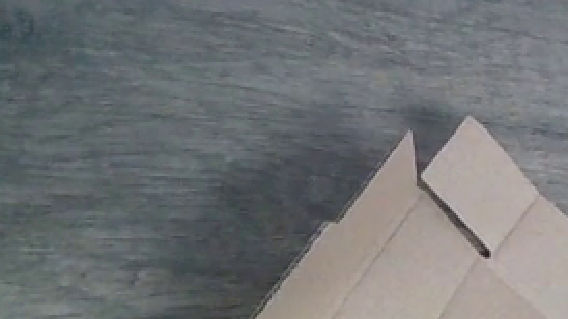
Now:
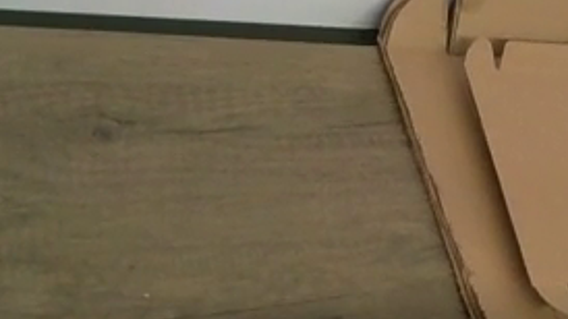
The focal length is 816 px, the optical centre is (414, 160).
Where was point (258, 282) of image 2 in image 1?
out of view
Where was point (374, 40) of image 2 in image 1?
out of view
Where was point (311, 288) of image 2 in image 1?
out of view
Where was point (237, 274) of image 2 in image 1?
out of view
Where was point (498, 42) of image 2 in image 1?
out of view
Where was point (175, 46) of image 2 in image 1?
out of view
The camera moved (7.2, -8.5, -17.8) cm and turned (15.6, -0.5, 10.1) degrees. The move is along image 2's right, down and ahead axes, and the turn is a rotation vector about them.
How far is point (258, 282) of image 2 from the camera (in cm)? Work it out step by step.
In image 1: out of view, so can't triangulate
Depth by eye ~ 49.5 cm
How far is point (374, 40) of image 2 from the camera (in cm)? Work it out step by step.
In image 1: out of view, so can't triangulate
Depth by eye ~ 68.9 cm
